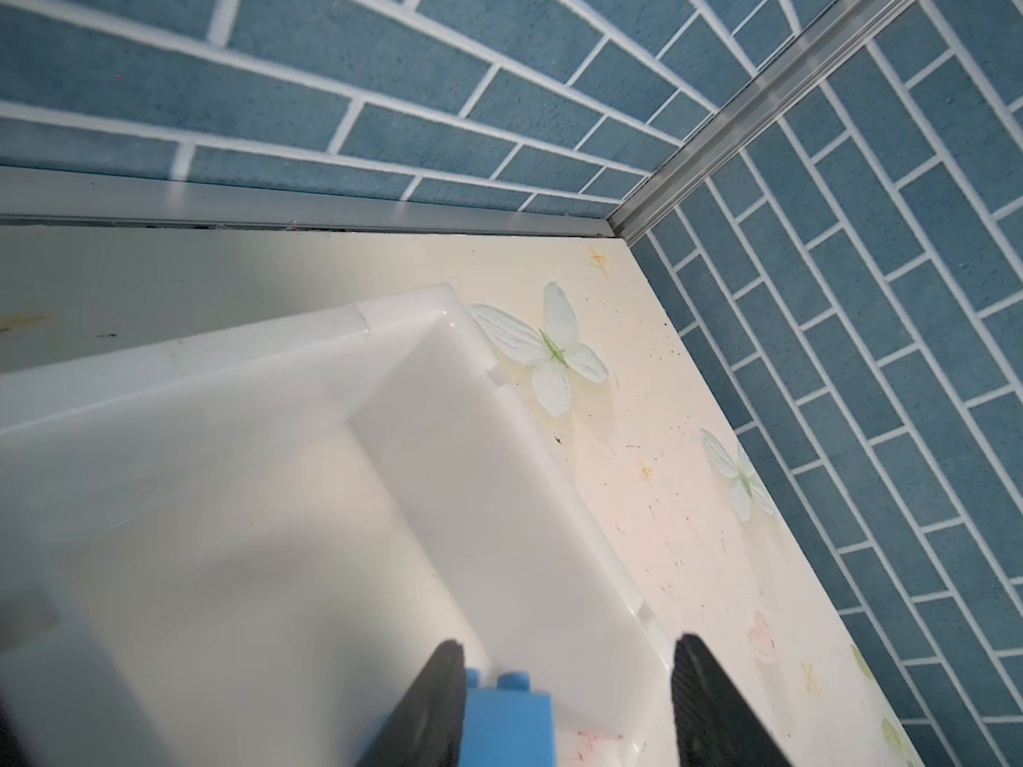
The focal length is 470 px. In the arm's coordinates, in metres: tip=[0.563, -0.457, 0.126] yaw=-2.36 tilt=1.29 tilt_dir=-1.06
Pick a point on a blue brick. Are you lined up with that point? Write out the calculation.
Blue brick: at (52, 64)
Where the gripper would land, going straight down: (352, 706)
Error right in the image ≈ -0.158 m
Error up in the image ≈ 0.145 m
Image right, in the arm's axes = (cos(yaw), sin(yaw)) = (cos(-2.36), sin(-2.36)) = (-0.710, -0.704)
Image up, in the arm's axes = (-sin(yaw), cos(yaw)) = (0.704, -0.710)
Move = error right × image right + error up × image up = -0.158 × (-0.710, -0.704) + 0.145 × (0.704, -0.710) = (0.214, 0.008) m
New position = tip + move = (0.563, -0.457) + (0.214, 0.008) = (0.777, -0.449) m
Distance to move = √(0.214² + 0.008²) = 0.214 m
Lined up (within 0.02 m)? 0.214 ≥ 0.02, so no
